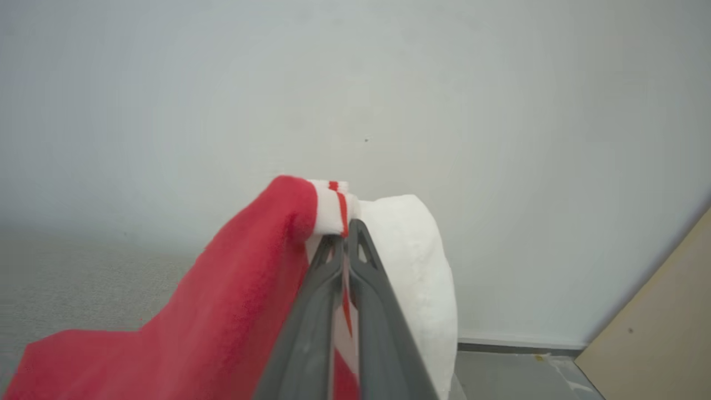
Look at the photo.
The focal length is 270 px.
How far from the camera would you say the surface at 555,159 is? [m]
0.529 m.
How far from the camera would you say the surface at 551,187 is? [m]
0.554 m.
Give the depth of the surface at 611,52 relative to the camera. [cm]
45.9 cm.
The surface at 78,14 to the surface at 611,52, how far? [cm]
87.3 cm.
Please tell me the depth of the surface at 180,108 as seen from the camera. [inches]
17.3 in.
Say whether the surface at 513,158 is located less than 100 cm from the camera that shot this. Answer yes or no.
Yes.
